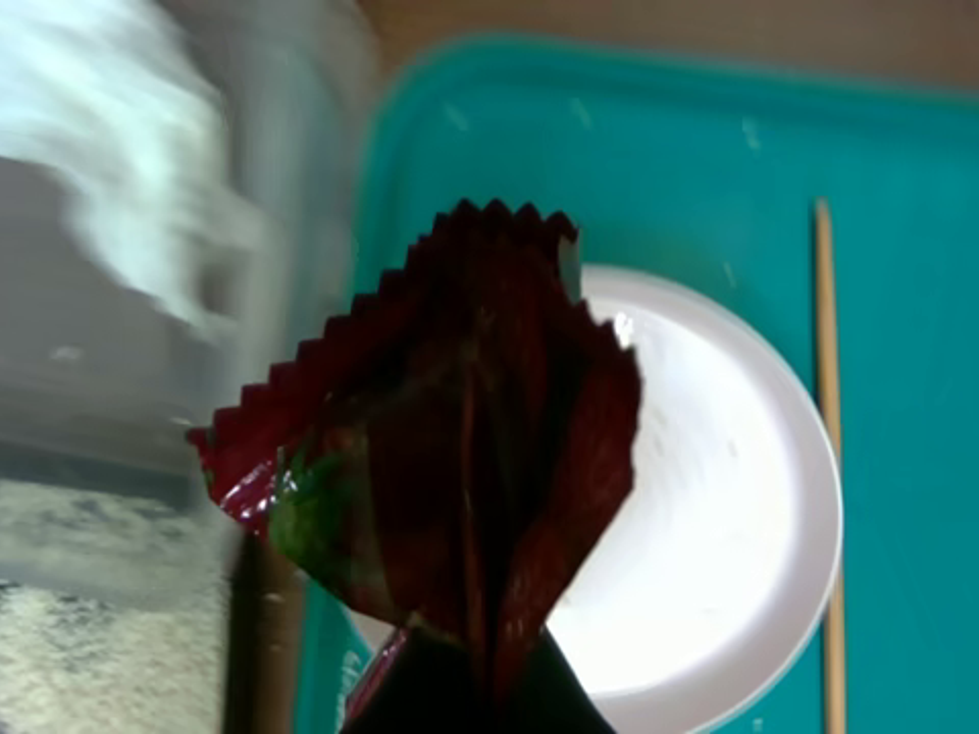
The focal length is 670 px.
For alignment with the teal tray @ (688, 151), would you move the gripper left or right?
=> right
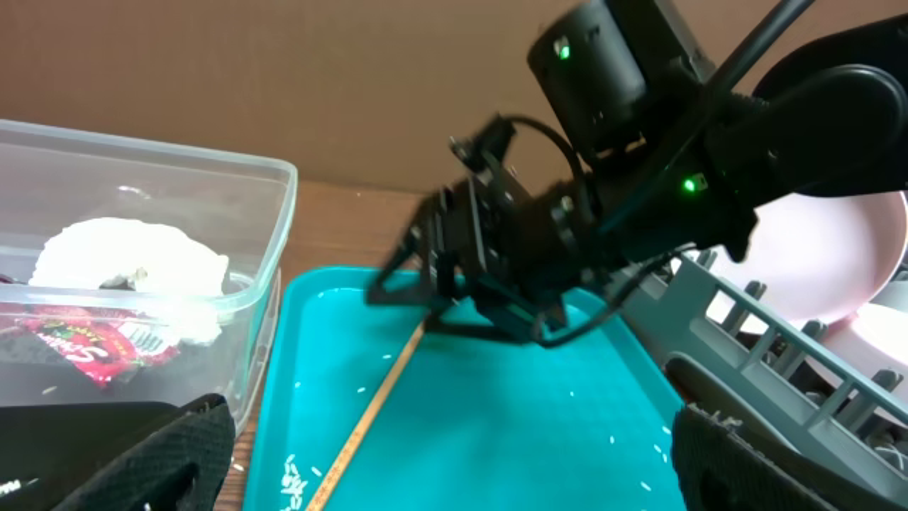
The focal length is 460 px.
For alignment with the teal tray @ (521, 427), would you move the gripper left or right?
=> right
